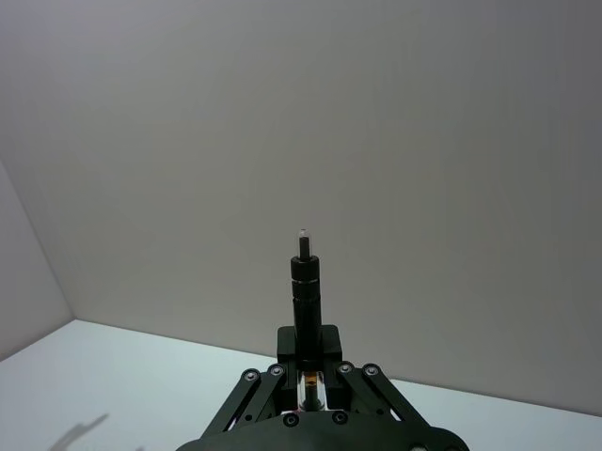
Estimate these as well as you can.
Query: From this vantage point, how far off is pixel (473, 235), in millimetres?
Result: ~345 millimetres.
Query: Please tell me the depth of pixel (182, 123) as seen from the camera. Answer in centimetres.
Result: ~46.3 centimetres.
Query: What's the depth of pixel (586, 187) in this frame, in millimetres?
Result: ~286 millimetres.
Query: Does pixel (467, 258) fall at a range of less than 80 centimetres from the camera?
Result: Yes.
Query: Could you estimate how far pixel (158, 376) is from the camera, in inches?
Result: ~21.4 inches.
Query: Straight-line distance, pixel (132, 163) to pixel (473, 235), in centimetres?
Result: ~46.0 centimetres.
